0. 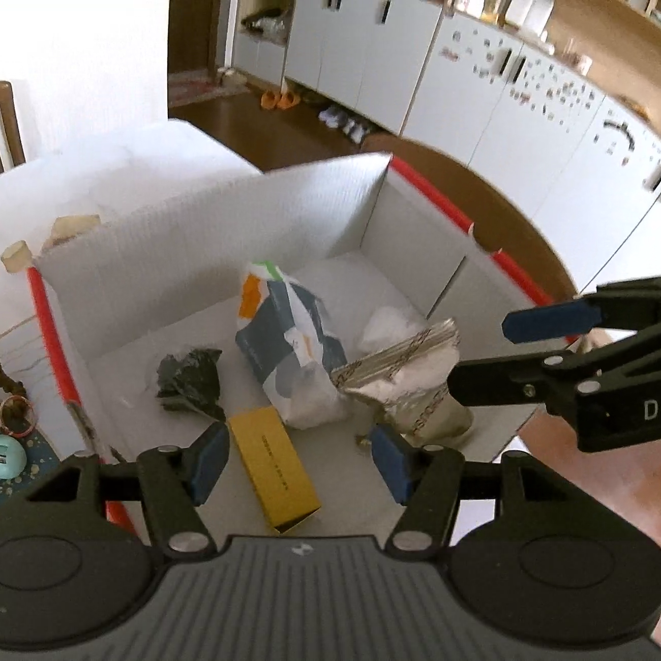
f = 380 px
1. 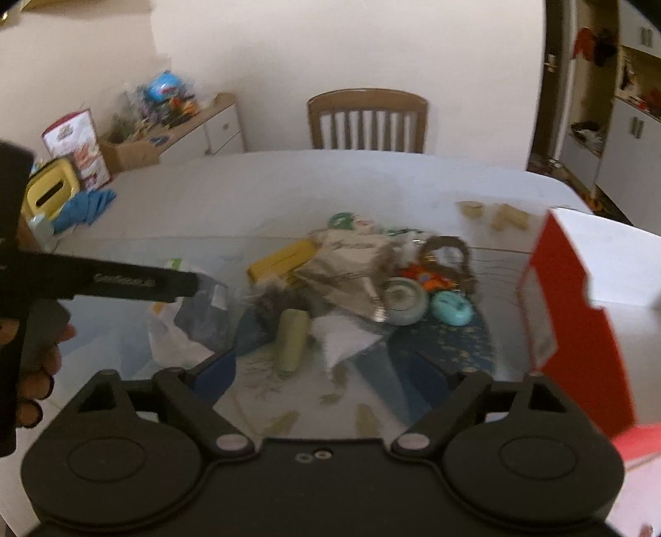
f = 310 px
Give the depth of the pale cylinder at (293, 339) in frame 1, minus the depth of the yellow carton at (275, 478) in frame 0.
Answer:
4.2 centimeters
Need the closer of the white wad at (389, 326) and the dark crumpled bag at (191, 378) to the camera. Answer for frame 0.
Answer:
the dark crumpled bag
